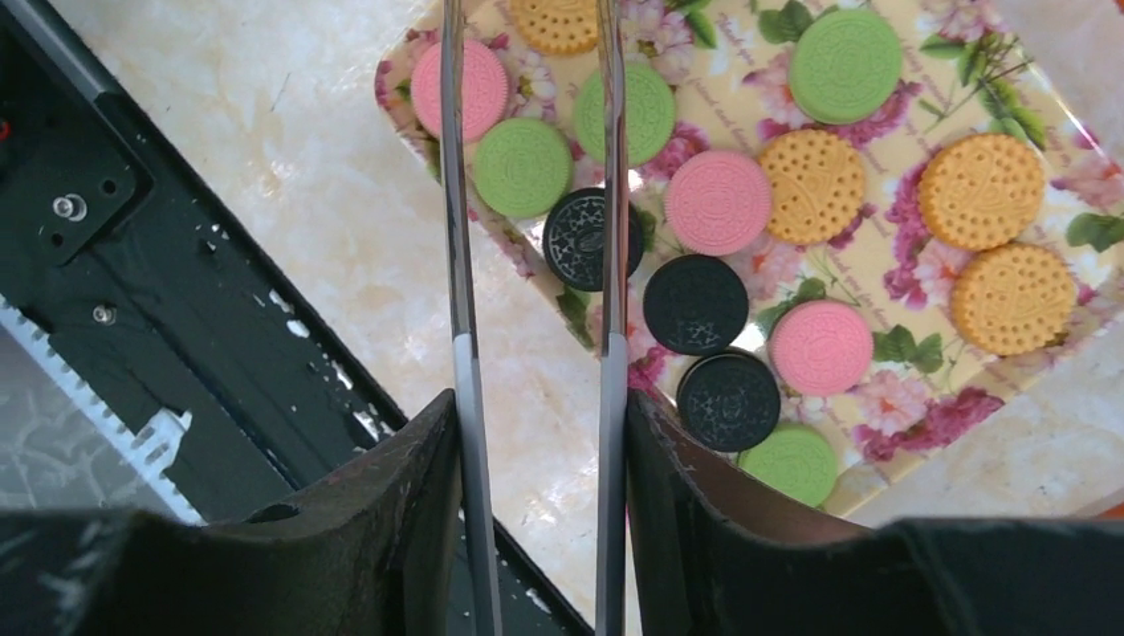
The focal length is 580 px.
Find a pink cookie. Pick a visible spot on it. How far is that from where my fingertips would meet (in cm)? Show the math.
Where the fingertips would meet: pixel (547, 401), depth ≈ 14.9 cm
Pink cookie: pixel (720, 195), depth ≈ 24.3 cm
Ahead = object depth - fingertip depth = 24.3 - 14.9 = 9.4 cm
Right of the fingertips ≈ 7.1 cm
Down from the fingertips ≈ -7.4 cm
Total distance = sqrt(ahead^2 + right^2 + down^2) = sqrt(9.4^2 + 7.1^2 + (-7.4)^2) = 13.9 cm
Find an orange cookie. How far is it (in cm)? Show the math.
Position in the image: (985, 178)
Edges: (920, 192), (1043, 192)
Size in the image = 1043 - 920 = 123 px
Actual size ≈ 5.0 cm
Depth = focal length * actual size / size in the image = 580 * 5.0 / 123 = 23.6 cm
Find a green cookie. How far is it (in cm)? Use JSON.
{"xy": [650, 100], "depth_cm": 24.4}
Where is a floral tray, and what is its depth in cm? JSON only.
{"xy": [716, 43], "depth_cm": 24.6}
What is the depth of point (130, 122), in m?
0.278
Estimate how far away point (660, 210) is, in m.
0.260
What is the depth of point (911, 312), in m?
0.259
